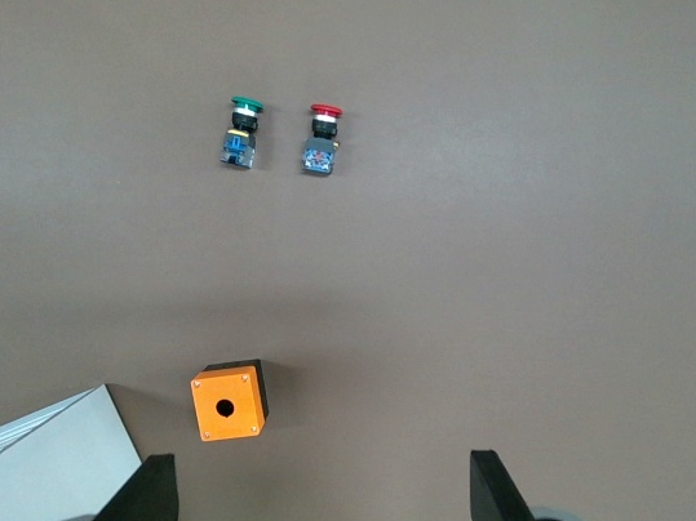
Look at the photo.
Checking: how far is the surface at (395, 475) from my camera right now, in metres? 0.66
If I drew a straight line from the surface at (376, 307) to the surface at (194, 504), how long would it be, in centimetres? 37
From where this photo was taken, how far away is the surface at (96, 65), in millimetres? 623
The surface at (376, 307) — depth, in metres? 0.64
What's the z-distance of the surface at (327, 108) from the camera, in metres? 0.59
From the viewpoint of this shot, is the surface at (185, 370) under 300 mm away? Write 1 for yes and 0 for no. 0
